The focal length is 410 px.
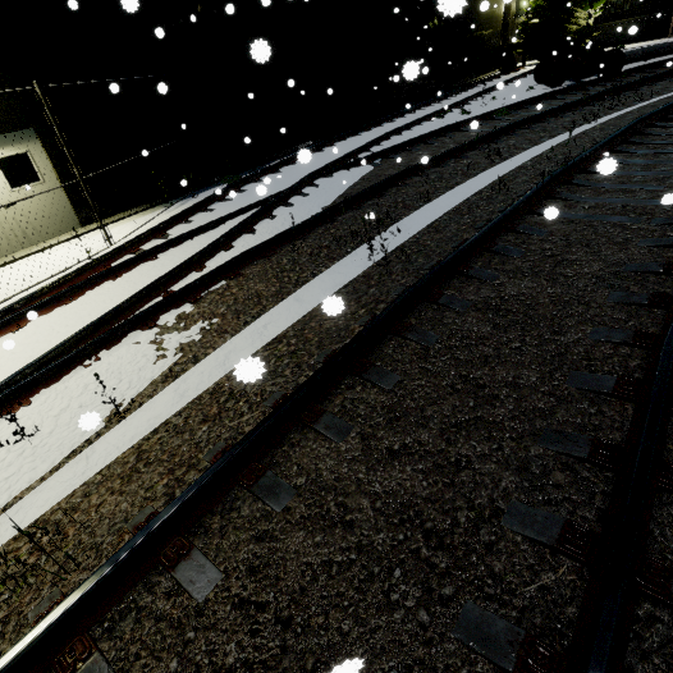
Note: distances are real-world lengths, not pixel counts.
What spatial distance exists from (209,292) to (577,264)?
14.7 ft

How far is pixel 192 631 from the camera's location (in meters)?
2.10

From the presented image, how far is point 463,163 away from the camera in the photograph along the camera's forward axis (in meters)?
9.21

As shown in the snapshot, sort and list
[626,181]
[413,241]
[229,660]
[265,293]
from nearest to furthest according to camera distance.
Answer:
[229,660] < [265,293] < [413,241] < [626,181]

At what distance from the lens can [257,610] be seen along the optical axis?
215cm

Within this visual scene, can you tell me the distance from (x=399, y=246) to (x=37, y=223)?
367 inches

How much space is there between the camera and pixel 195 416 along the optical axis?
3582 mm

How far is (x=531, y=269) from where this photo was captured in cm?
469

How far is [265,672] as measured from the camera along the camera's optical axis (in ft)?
6.33

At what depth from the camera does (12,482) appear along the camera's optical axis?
321 centimetres

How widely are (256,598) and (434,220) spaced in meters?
6.00

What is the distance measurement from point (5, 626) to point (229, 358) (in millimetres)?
2622

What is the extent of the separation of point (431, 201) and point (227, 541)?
268 inches

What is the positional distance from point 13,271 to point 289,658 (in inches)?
389

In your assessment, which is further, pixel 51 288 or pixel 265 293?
pixel 51 288

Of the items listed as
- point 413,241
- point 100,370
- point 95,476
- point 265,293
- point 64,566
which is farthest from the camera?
point 413,241

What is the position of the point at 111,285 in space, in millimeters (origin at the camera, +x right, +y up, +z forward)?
(-3539, 802, 6220)

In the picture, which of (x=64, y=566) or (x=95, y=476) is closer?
(x=64, y=566)

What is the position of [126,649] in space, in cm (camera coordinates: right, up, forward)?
(-107, -159, 207)

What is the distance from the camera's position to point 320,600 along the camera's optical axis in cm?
215

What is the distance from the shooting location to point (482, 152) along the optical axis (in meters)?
9.68

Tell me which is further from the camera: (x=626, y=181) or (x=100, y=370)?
(x=626, y=181)

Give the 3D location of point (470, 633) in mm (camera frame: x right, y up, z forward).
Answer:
(602, -1350, 1943)
